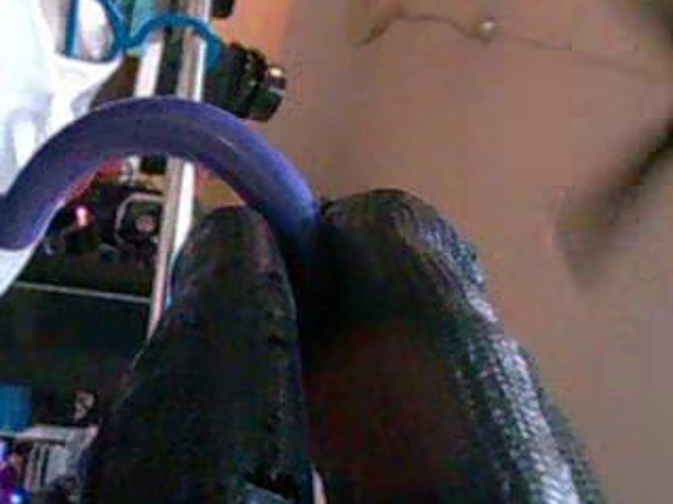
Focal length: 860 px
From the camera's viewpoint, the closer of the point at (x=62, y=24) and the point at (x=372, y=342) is the point at (x=372, y=342).
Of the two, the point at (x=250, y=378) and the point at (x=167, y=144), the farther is the point at (x=167, y=144).
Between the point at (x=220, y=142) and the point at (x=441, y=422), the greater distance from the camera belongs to the point at (x=220, y=142).
